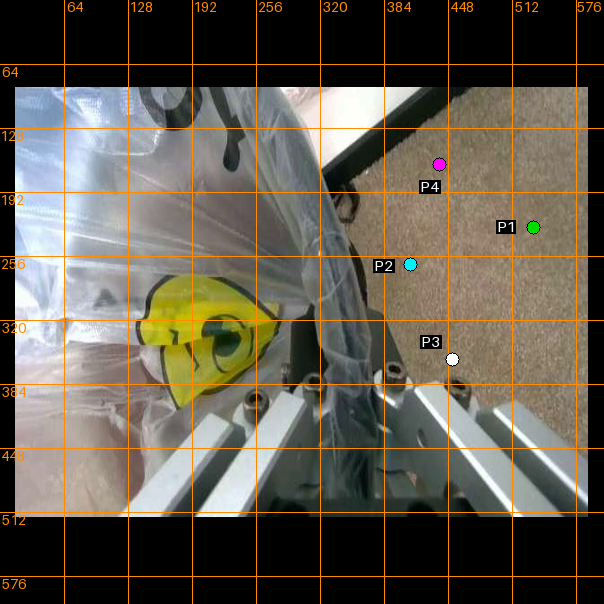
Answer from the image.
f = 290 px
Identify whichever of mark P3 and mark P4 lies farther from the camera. Mark P4.
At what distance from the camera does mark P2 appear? Roughly 17.0 in.
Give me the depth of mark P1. Roughly 14.4 in.
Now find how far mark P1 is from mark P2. Roughly 6.0 in.
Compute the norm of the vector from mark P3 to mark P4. Roughly 8.9 in.
